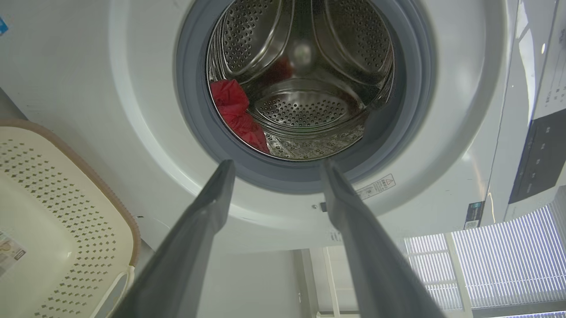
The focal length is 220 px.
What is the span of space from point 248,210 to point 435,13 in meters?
0.41

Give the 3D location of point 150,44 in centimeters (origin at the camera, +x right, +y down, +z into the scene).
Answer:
(-17.4, -14.7, 28.7)

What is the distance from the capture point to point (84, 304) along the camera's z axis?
0.33 m

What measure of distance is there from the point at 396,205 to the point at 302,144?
40.7 centimetres

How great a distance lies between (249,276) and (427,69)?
104.9cm

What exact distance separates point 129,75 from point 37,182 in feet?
0.81

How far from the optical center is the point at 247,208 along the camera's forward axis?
0.43 m

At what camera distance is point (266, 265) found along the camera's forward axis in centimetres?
118.2

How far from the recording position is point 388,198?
1.215 feet

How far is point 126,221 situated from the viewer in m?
0.39

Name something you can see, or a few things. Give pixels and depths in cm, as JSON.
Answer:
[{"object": "drum", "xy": [305, 106], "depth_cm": 73.1}]

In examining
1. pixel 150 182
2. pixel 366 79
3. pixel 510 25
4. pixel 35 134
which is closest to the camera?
pixel 510 25

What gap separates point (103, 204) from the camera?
37.0 cm

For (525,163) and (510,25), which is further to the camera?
(525,163)

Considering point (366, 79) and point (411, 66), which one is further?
point (366, 79)

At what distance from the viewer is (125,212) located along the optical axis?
1.256ft

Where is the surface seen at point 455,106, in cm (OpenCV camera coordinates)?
(22.6, -6.3, 27.7)

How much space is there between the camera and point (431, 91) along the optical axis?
27.5 cm
